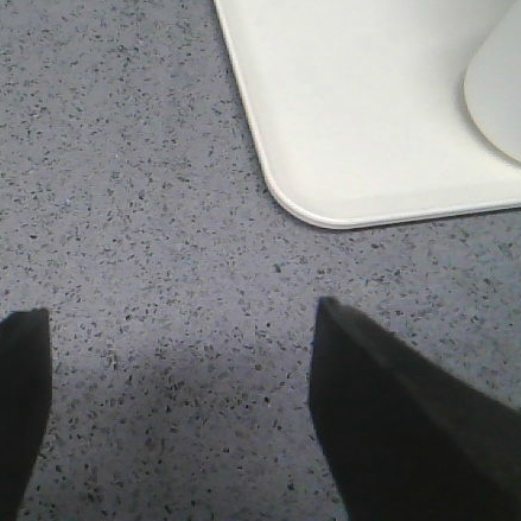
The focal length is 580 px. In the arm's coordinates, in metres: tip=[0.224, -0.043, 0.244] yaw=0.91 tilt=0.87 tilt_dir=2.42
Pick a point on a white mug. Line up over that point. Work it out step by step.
White mug: at (512, 82)
Where the gripper would land: (143, 457)
Offset right in the picture ≈ 0.154 m
Offset up in the picture ≈ 0.155 m
Picture right, in the arm's axes = (cos(yaw), sin(yaw)) = (cos(0.91), sin(0.91)) = (0.614, 0.790)
Picture up, in the arm's axes = (-sin(yaw), cos(yaw)) = (-0.790, 0.614)
Move = offset right × picture right + offset up × picture up = 0.154 × (0.614, 0.790) + 0.155 × (-0.790, 0.614) = (-0.028, 0.217) m
Target = tip + move = (0.224, -0.043) + (-0.028, 0.217) = (0.196, 0.174) m
Distance to move = √((-0.028)² + 0.217²) = 0.219 m
Lined up before the move (within 0.02 m)? 0.219 ≥ 0.02, so no
